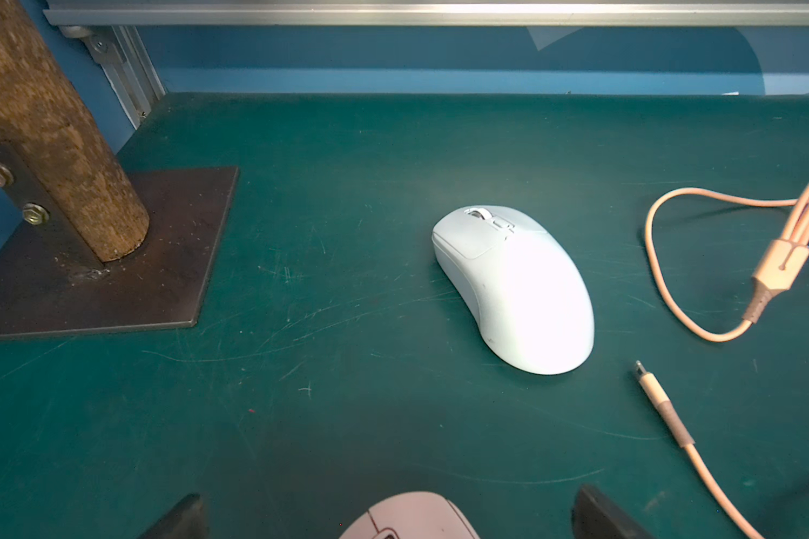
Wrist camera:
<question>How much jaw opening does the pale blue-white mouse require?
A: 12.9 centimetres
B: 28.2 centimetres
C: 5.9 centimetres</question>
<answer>C</answer>
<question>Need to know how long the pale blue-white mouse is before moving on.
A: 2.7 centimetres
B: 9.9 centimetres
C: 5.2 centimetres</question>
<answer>B</answer>
